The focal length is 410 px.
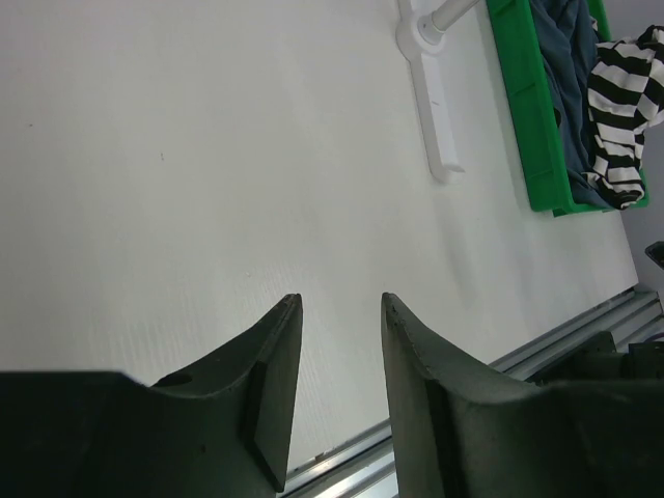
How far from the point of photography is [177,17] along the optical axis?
0.346 meters

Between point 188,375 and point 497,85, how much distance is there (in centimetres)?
62.4

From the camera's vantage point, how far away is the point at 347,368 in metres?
0.378

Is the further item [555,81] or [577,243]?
[577,243]

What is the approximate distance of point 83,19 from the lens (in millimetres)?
306

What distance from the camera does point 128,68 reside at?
1.042 ft

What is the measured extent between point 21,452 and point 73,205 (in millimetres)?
305

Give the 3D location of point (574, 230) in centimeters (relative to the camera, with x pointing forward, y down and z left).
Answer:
(62.8, -2.9, -37.0)

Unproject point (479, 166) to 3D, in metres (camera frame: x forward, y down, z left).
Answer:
(0.529, -0.109, -0.187)

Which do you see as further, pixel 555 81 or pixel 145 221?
pixel 555 81

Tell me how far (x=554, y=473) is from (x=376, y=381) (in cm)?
37.6

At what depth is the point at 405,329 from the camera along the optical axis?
105mm

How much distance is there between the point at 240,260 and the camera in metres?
0.341

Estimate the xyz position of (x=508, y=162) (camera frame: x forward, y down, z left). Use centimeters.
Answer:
(56.5, -12.2, -24.0)

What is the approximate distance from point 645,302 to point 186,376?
33.99 inches

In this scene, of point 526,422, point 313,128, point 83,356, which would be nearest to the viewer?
point 526,422

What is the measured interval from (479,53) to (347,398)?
50.0 cm

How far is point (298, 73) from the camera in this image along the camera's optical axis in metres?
0.402

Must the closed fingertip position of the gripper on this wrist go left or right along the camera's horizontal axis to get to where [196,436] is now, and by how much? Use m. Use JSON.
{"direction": "left", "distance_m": 0.019}

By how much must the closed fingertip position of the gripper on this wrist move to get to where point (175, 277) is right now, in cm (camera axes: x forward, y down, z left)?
(16.3, 0.2, 12.6)

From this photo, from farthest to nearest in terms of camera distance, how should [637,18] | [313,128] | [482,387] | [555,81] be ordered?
[637,18] → [555,81] → [313,128] → [482,387]

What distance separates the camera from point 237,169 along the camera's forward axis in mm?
352

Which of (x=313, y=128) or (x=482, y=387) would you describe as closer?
(x=482, y=387)

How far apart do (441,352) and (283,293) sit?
27.6cm

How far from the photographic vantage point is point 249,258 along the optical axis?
0.346m

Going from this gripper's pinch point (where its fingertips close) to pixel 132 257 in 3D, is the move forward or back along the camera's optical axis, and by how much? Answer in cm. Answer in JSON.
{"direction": "forward", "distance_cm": 14.9}

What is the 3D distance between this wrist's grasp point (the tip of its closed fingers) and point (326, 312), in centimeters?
23.1
